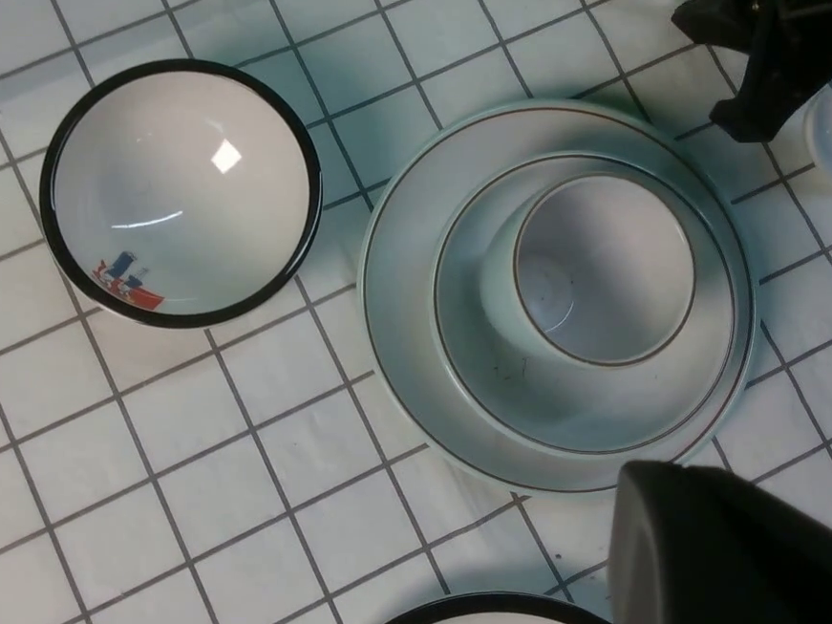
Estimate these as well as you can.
(1) How about the bowl at <181, 189>, does it exceed 2 inches across? Reply YES or NO.
Solution: YES
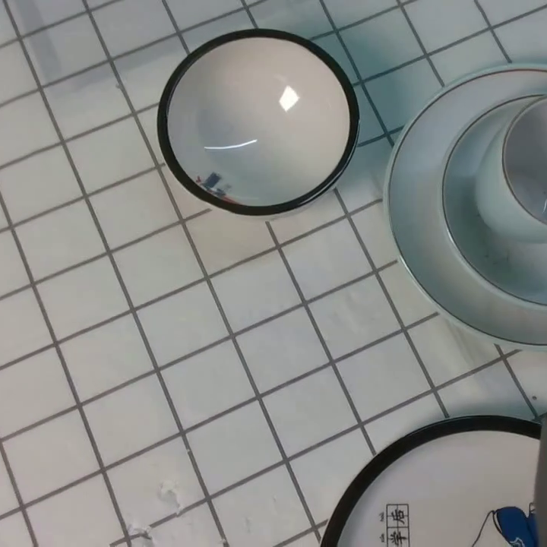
(2) How about the black-rimmed white cup at <259, 107>, does it exceed 11 inches across? Reply YES or NO.
Solution: NO
